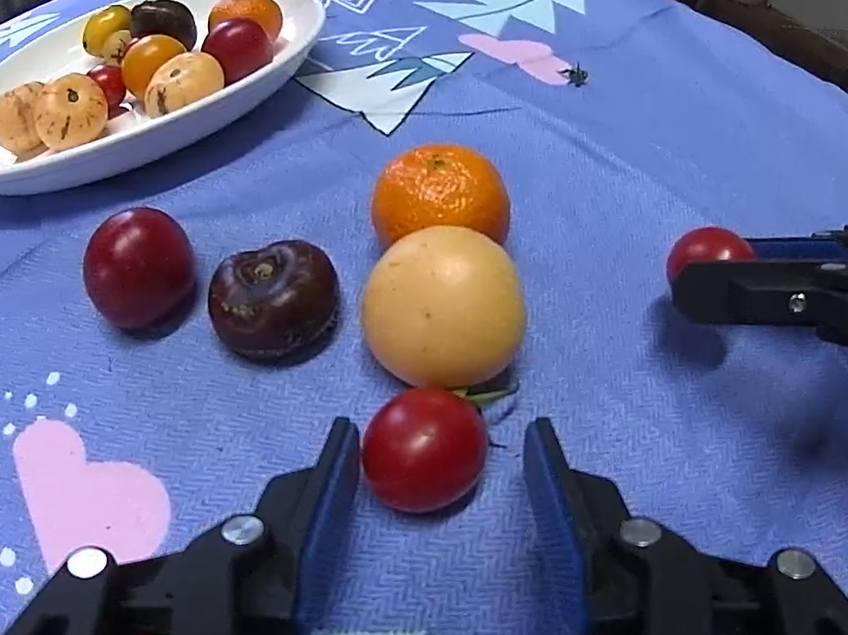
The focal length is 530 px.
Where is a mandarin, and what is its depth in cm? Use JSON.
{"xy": [440, 196], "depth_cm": 16.4}
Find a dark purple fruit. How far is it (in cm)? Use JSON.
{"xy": [273, 300], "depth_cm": 15.0}
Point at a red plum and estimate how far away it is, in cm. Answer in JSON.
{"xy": [139, 267], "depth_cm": 14.8}
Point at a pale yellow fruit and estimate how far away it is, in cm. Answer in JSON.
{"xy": [442, 306], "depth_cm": 13.3}
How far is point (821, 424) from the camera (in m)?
0.147
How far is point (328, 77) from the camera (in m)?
0.287
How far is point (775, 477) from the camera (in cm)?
13.5
